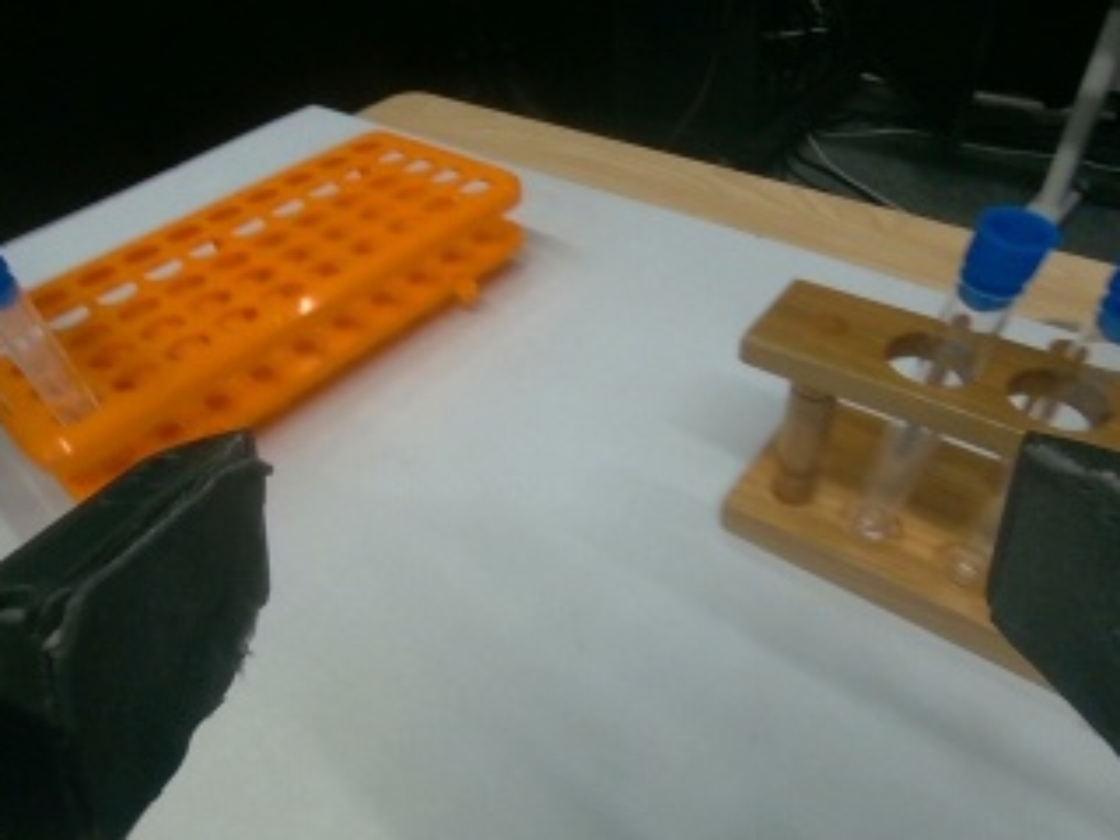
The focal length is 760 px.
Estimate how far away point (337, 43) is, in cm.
136.3
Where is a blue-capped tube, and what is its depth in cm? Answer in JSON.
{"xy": [1016, 236], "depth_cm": 16.3}
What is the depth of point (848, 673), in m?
0.224
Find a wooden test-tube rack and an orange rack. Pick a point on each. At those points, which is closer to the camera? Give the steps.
Wooden test-tube rack: at (831, 341), depth ≈ 20.4 cm
Orange rack: at (232, 306), depth ≈ 31.6 cm
Compare the depths: 20.4 < 31.6
Closer to the camera: wooden test-tube rack
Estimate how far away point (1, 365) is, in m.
0.299
